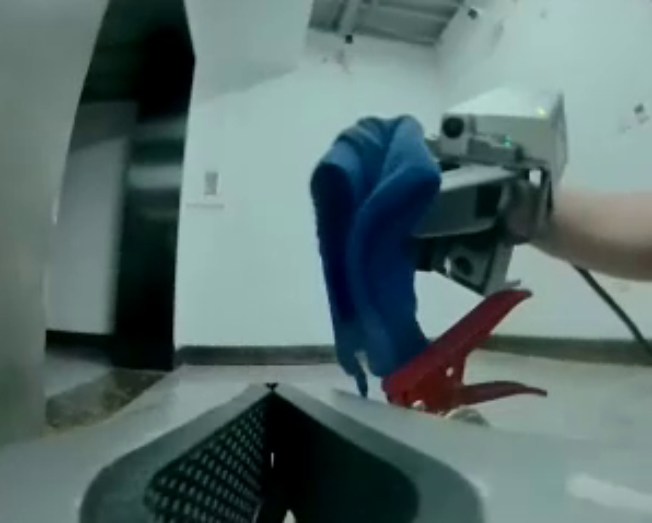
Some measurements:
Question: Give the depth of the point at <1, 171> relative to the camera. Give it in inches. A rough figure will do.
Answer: Around 12in

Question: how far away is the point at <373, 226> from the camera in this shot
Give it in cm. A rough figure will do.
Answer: Around 15cm

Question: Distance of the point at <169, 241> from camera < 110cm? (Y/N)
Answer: N

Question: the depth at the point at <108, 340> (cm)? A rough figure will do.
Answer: Around 256cm

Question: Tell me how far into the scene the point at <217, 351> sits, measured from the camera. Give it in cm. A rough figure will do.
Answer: Around 237cm

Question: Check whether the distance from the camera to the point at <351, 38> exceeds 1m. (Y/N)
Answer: Y

